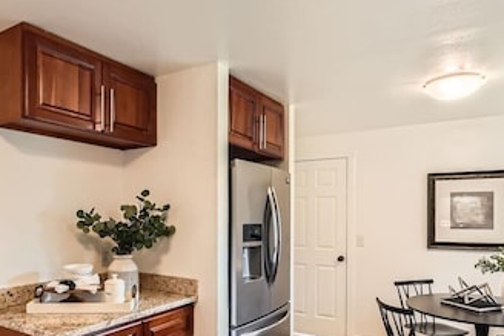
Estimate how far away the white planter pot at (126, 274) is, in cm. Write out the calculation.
Edge pixels: (127, 254), (127, 296)
Physical size ≈ 23.5 cm
Apparent size = 296 - 254 = 42 px
Focal length ≈ 410 px
Distance from the camera = focal length · physical size / apparent size = 410 · 23.5 / 42 = 229.4 cm
